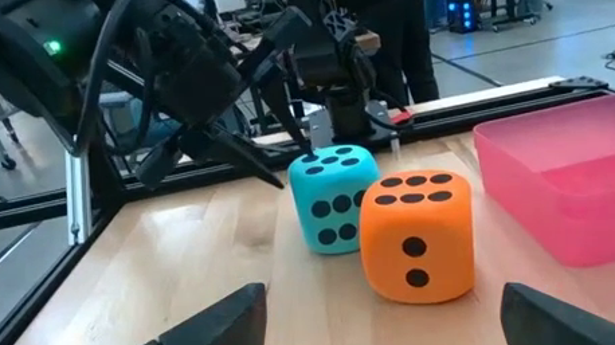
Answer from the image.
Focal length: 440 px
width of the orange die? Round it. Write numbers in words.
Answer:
three inches
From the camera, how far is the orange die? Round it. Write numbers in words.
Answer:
twelve inches
